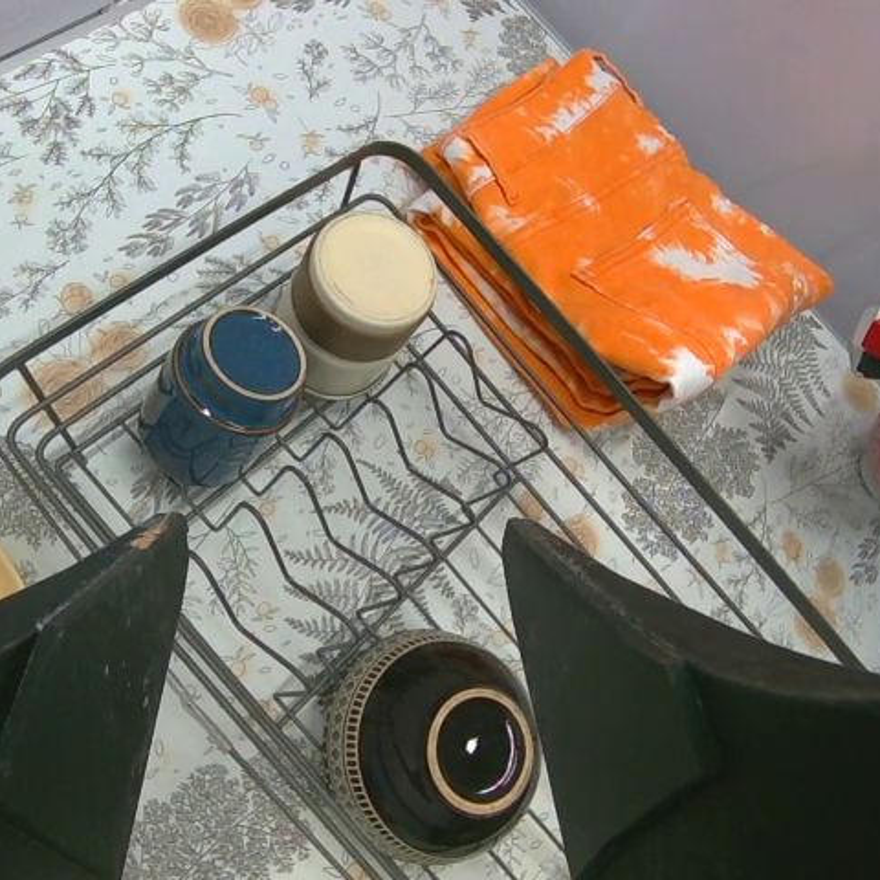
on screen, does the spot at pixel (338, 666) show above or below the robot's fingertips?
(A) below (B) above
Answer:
(A)
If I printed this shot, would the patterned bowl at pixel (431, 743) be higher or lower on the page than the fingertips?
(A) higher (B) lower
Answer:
(B)
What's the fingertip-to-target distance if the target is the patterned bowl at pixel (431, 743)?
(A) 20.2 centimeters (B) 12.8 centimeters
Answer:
(A)
